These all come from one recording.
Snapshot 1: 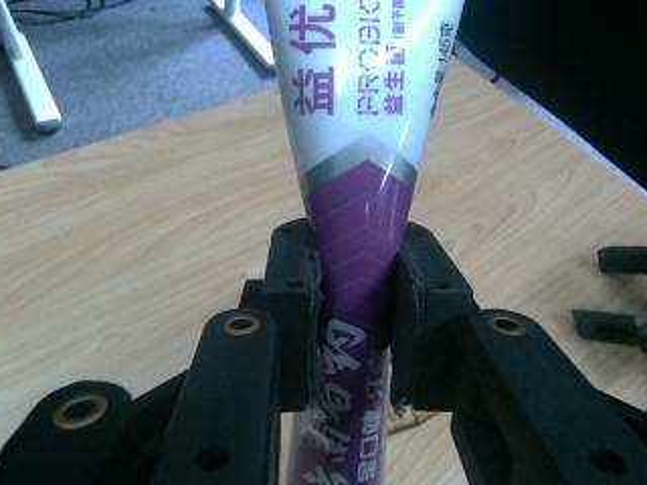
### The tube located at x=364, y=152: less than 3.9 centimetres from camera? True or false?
false

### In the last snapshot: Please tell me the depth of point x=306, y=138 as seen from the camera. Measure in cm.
7.8

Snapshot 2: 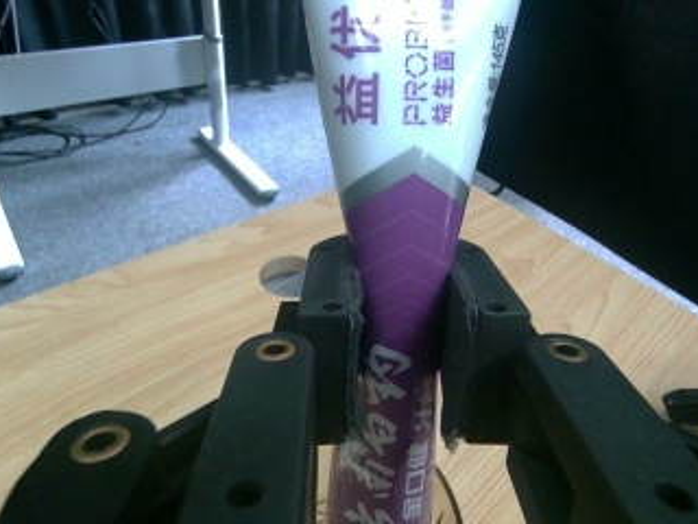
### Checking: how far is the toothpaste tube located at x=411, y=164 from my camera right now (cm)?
7.6

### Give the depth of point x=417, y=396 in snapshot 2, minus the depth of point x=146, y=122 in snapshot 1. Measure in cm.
-112.9

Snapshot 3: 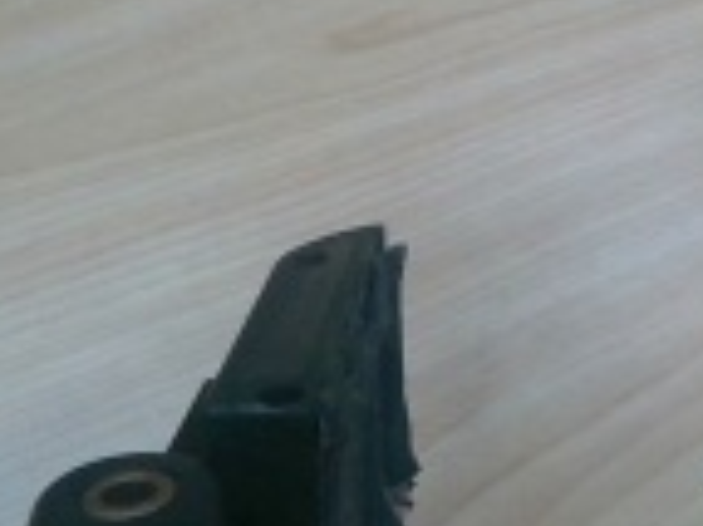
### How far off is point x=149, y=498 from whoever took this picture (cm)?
7.5

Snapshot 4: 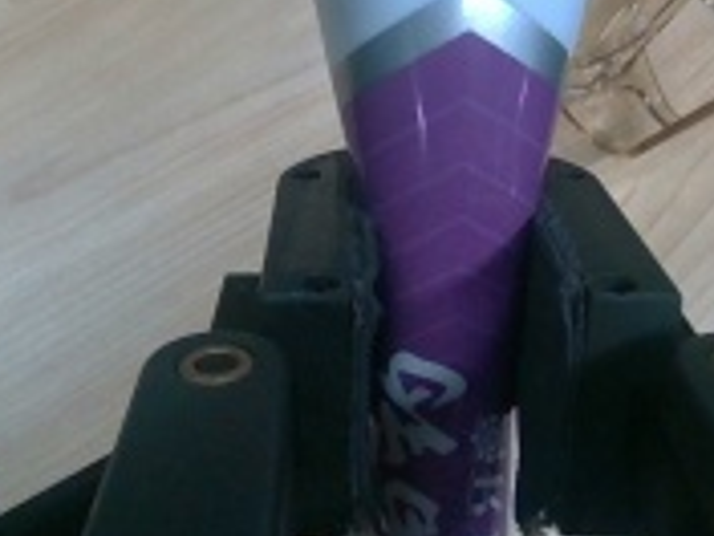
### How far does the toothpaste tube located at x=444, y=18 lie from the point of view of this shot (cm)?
7.3

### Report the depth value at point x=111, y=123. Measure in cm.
25.0

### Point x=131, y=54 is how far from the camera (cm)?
25.6

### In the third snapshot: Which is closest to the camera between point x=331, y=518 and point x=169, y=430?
point x=331, y=518

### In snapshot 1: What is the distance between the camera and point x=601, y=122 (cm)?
104.8

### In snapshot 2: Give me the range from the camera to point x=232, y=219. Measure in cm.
134.5

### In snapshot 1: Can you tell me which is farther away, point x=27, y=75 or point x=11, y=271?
point x=27, y=75

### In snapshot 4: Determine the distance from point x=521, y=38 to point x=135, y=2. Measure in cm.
21.1

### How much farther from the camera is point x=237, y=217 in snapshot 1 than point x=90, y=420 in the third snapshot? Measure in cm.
15.3

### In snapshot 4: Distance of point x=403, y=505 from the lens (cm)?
9.1

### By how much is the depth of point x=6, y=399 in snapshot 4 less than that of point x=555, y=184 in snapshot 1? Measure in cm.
21.1

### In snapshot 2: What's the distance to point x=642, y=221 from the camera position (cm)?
100.8

